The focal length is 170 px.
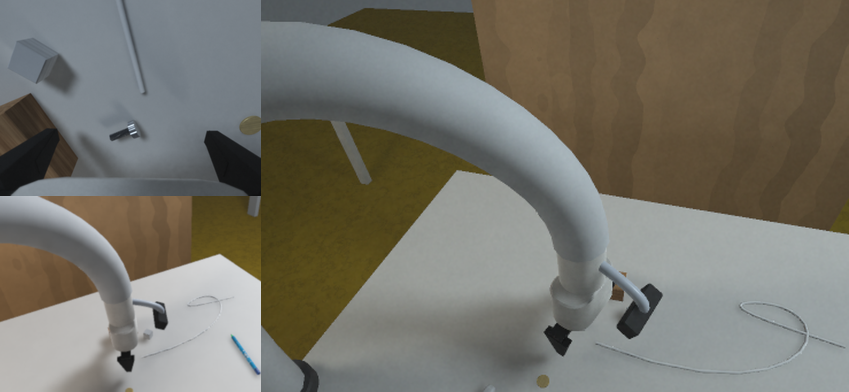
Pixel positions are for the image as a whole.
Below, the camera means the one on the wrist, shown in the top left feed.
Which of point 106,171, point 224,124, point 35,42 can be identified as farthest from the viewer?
point 106,171

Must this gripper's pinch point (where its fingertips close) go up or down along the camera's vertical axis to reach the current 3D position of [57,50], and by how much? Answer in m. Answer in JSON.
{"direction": "up", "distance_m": 0.060}

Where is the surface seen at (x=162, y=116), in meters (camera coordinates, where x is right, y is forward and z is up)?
(0.026, 0.138, -0.015)

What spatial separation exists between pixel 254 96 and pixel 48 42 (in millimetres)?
156

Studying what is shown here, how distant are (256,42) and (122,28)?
8.9cm

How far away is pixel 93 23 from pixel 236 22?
91 millimetres

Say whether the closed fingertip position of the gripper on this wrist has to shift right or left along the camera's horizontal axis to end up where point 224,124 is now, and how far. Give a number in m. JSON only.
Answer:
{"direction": "right", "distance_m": 0.077}

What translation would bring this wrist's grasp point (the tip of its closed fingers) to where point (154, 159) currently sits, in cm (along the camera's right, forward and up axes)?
(2.2, 3.6, -3.0)

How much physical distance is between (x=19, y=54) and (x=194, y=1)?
0.11m

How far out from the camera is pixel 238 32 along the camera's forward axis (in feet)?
0.36

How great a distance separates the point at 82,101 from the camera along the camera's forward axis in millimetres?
134

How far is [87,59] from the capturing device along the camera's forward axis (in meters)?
0.12

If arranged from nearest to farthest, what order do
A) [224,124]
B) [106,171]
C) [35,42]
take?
[35,42]
[224,124]
[106,171]

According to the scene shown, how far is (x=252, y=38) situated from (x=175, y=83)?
0.06m

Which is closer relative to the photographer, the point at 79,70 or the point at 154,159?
the point at 79,70

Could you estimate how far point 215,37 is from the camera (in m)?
0.11

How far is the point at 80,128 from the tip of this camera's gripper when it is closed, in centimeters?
4.9

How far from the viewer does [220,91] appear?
127mm

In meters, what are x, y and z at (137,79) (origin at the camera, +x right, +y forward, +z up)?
(0.005, 0.120, 0.014)

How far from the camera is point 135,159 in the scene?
0.16m

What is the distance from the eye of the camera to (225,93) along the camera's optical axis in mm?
128

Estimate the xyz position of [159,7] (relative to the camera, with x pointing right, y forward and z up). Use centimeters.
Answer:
(1.8, 10.4, 5.6)

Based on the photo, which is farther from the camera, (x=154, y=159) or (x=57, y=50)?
(x=154, y=159)

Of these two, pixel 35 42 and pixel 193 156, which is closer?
pixel 35 42

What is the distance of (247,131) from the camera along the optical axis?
14.0 centimetres

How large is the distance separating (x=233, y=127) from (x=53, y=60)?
0.491ft

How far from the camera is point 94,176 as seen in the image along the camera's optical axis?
0.558 ft
